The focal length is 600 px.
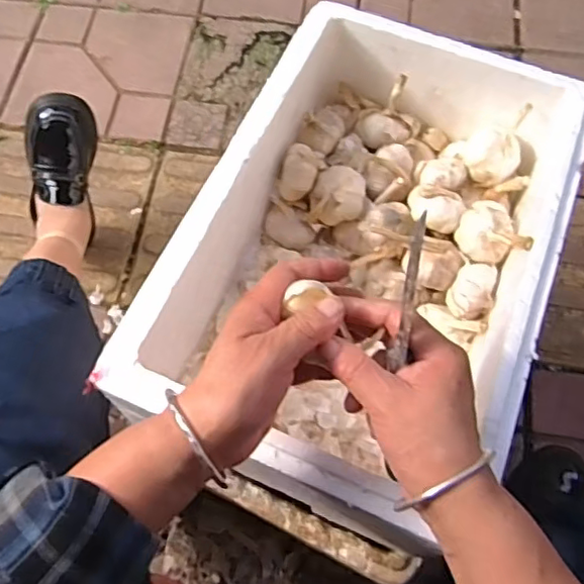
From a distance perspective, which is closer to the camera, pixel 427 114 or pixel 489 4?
pixel 427 114

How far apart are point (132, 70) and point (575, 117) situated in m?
0.821

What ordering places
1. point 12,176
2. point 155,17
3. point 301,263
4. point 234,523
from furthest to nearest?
1. point 155,17
2. point 12,176
3. point 234,523
4. point 301,263

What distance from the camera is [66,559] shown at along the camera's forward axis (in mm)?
288

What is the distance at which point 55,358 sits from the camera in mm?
559

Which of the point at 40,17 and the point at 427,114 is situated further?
the point at 40,17

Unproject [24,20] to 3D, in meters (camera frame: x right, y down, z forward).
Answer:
(-0.518, -0.526, 1.143)

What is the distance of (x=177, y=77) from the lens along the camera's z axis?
42.56 inches

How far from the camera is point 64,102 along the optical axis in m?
0.807

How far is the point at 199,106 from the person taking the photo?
1055 millimetres

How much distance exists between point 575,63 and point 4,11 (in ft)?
3.611

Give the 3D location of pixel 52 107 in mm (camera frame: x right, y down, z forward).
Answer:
(-324, -249, 801)

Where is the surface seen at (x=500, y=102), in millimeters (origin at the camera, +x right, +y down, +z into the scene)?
(211, -191, 600)

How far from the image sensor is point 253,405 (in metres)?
0.315

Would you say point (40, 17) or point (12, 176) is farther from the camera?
point (40, 17)

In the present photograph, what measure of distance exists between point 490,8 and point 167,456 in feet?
3.786

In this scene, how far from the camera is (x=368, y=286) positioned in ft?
2.000

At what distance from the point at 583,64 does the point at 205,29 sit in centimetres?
71.2

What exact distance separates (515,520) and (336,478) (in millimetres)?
133

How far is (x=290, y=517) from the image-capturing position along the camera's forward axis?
568 millimetres

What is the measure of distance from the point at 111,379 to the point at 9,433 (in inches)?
4.82

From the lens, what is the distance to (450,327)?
1.885 ft

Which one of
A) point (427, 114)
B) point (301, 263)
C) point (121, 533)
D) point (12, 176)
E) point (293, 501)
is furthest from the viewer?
point (12, 176)
